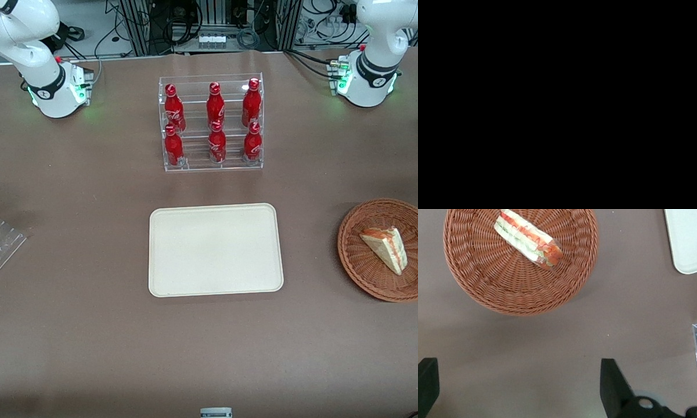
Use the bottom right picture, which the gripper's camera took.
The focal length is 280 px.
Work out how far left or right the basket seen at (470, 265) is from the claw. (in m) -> Best guess: 0.132 m to the left.
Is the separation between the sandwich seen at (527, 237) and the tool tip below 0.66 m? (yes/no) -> Yes
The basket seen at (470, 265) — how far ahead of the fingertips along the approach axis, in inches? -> Approx. 15.9 in.
